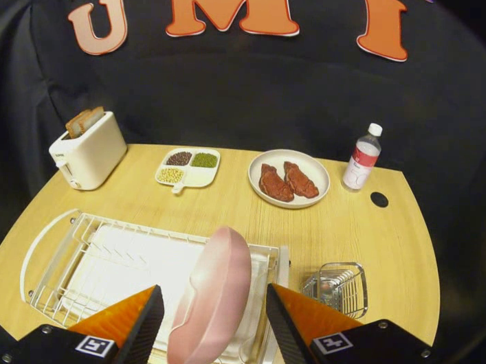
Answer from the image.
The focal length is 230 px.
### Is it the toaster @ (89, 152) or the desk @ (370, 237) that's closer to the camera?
the desk

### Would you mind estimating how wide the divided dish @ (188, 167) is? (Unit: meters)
about 0.150 meters

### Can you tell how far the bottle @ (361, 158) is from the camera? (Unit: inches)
about 15.3 inches

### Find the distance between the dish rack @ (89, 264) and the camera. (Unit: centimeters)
about 37.9 centimeters

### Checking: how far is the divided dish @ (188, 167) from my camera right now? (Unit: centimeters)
about 54.0 centimeters

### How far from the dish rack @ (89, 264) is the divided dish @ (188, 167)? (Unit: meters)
about 0.340 meters

